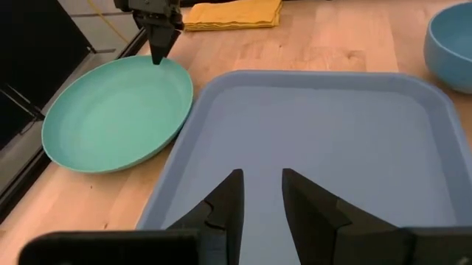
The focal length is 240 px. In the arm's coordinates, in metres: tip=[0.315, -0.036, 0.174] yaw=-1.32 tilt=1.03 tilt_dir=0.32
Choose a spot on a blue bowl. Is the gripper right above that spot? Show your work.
Blue bowl: at (448, 69)
Spot straight below the gripper: (270, 261)
Offset right in the picture ≈ 0.250 m
Offset up in the picture ≈ 0.204 m
Picture right, in the arm's axes = (cos(yaw), sin(yaw)) = (cos(-1.32), sin(-1.32)) = (0.248, -0.969)
Picture up, in the arm's axes = (-sin(yaw), cos(yaw)) = (0.969, 0.248)
Move = offset right × picture right + offset up × picture up = 0.250 × (0.248, -0.969) + 0.204 × (0.969, 0.248) = (0.260, -0.192) m
Goal = tip + move = (0.315, -0.036) + (0.260, -0.192) = (0.575, -0.228) m
Length of the move = √(0.260² + (-0.192)²) = 0.323 m
Lined up (within 0.02 m)? 0.323 ≥ 0.02, so no
